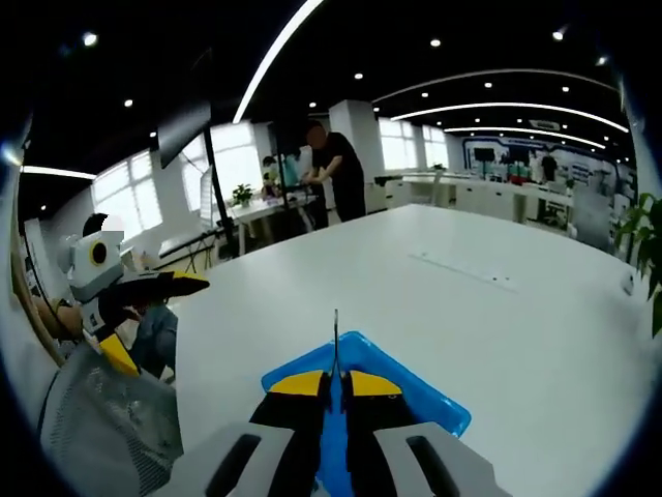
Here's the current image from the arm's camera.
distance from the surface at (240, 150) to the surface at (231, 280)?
~421.8 centimetres

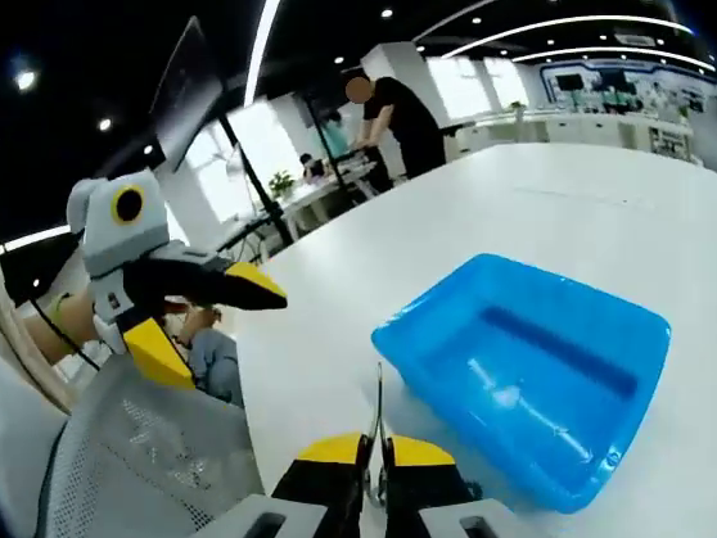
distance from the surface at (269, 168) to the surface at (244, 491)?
~450.9 centimetres

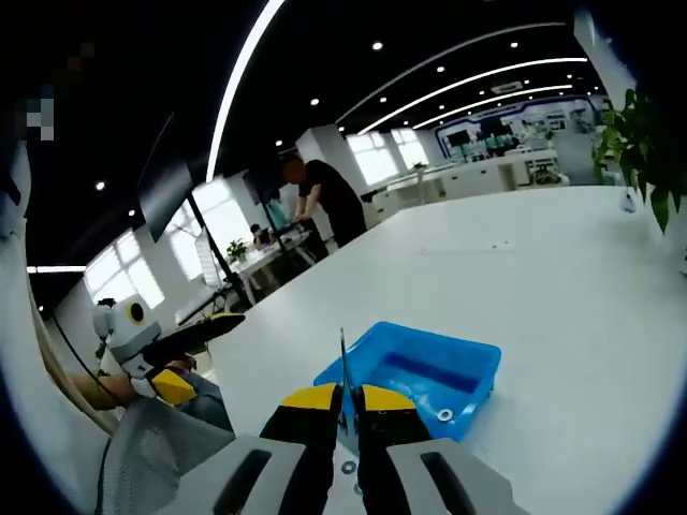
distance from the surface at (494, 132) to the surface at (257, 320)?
~532.3 centimetres

